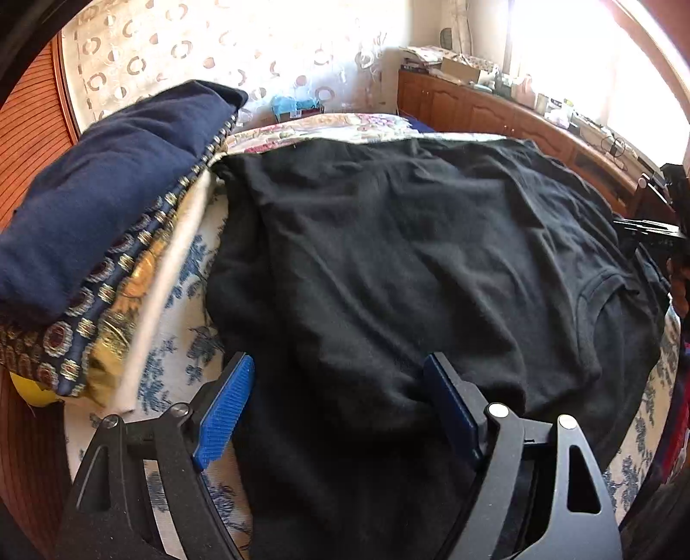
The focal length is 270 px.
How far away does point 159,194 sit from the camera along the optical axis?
0.12 metres

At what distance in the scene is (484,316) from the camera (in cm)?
11.4

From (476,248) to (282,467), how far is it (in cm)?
15.2

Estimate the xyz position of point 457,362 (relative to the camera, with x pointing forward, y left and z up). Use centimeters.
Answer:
(10.7, -5.3, -3.3)

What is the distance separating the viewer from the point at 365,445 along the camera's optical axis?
9.3cm

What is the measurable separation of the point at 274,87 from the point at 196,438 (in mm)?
1951

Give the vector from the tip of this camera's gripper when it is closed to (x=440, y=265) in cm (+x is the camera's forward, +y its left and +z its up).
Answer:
(0.3, -5.4, 4.7)

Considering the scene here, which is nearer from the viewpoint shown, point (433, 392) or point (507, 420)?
point (507, 420)

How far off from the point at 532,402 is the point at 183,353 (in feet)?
0.59

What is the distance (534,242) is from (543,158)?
0.728 feet

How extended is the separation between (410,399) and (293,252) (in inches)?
3.52

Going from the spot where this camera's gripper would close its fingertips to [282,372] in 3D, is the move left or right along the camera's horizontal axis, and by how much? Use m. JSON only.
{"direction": "left", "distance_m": 0.026}

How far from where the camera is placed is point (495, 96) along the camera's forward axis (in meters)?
1.03

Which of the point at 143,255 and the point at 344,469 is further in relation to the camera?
the point at 143,255

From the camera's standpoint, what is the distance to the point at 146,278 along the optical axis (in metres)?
0.12

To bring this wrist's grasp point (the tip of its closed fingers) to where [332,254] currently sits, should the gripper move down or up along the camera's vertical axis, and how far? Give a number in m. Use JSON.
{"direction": "up", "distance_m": 0.053}

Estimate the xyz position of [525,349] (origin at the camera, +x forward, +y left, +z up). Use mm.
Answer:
(110, -95, -31)

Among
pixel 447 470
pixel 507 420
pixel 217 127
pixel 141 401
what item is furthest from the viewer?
pixel 217 127

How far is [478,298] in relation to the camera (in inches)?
4.67

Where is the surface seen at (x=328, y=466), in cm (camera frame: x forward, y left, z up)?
(9.0, 0.4, -7.2)

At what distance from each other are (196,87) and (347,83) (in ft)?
6.07

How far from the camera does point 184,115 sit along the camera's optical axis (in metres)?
0.13

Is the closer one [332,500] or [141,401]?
[332,500]

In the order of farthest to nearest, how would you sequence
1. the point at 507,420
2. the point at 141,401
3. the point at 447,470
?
1. the point at 141,401
2. the point at 447,470
3. the point at 507,420

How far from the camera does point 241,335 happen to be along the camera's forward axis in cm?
12.6

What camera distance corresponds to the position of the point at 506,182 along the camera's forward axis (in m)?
0.18

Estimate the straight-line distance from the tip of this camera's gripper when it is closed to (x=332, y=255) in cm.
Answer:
5.3
